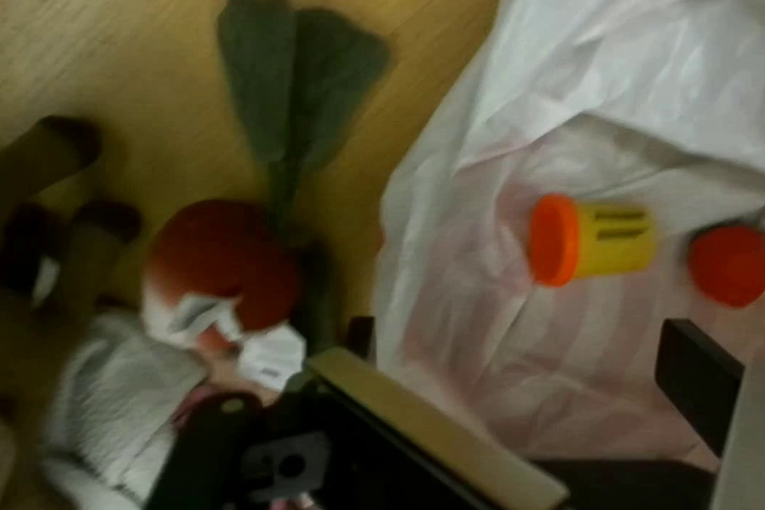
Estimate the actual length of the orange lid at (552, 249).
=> 5 centimetres
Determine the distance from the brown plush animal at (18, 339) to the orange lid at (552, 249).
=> 27 centimetres
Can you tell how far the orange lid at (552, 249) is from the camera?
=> 29 centimetres
